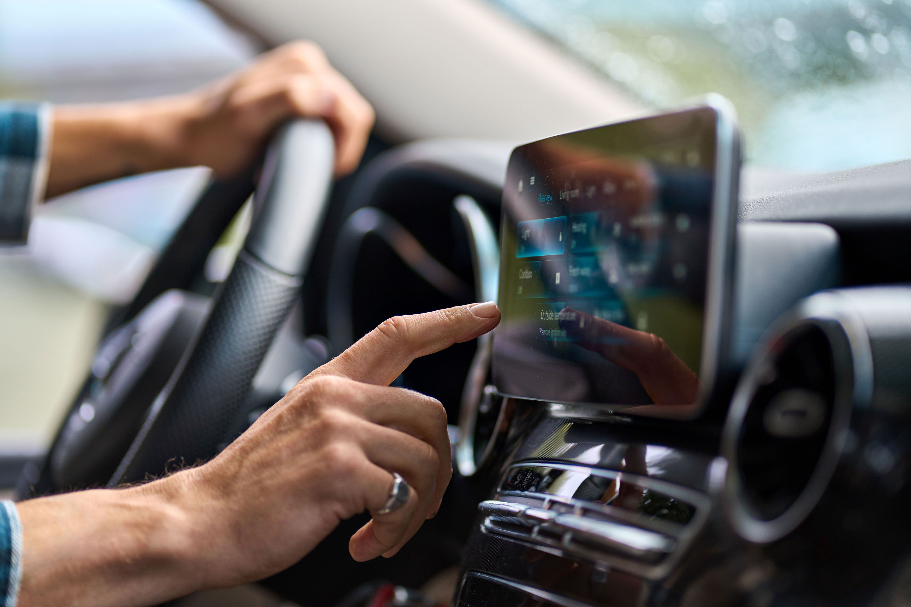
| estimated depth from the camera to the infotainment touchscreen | 45.2 centimeters |
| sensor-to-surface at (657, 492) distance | 43.9 centimeters |
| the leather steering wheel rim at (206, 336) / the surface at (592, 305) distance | 24.6 centimeters |
